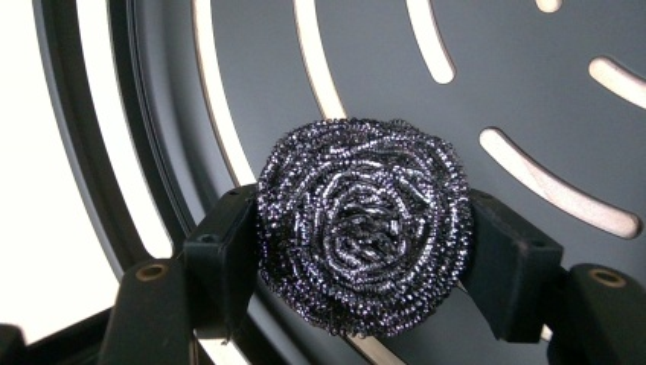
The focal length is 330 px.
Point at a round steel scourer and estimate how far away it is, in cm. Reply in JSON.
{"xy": [366, 222], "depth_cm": 6.7}
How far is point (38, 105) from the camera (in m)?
0.141
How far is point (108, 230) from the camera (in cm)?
13.4
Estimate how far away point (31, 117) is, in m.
0.142
